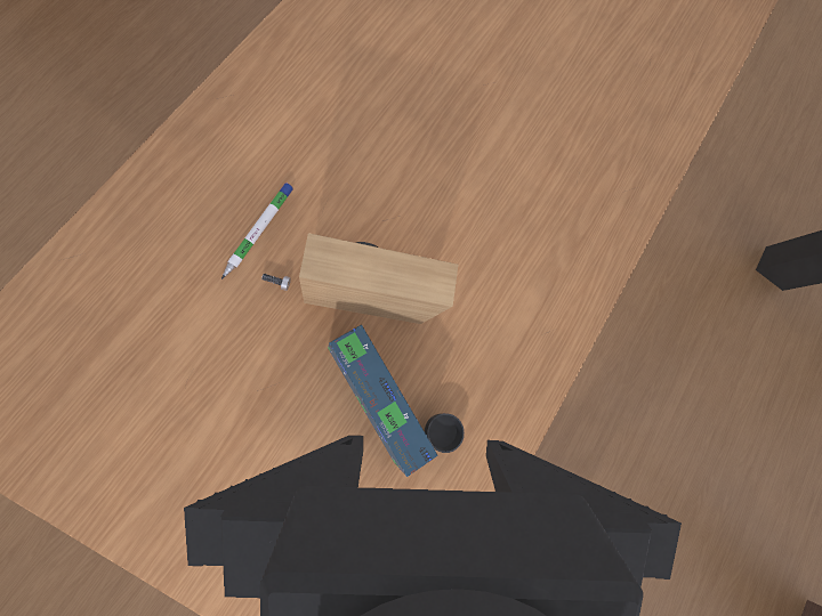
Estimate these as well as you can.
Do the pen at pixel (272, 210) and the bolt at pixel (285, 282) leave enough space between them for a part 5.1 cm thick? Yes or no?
No.
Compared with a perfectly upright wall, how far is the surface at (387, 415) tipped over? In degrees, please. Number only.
90
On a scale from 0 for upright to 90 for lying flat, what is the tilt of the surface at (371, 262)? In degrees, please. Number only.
90
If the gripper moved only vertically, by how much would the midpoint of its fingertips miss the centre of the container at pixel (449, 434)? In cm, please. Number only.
10.4
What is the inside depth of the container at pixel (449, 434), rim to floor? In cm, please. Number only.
1.8
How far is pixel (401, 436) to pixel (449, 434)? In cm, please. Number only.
9.5
